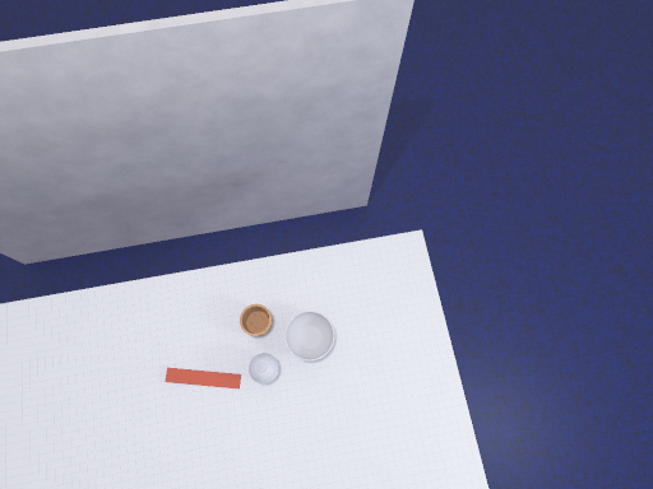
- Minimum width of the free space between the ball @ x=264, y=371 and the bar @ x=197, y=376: 23 mm
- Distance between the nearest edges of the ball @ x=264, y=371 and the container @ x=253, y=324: 33 mm
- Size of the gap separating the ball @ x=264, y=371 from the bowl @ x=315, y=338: 29 mm
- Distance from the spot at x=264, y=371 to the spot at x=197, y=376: 143 mm
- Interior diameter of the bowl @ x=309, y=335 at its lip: 90 mm
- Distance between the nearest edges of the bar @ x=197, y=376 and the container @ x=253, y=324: 75 mm
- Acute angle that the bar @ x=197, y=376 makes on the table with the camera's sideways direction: 5 deg
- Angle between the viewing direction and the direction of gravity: 17 deg
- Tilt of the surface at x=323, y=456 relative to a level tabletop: 0 deg
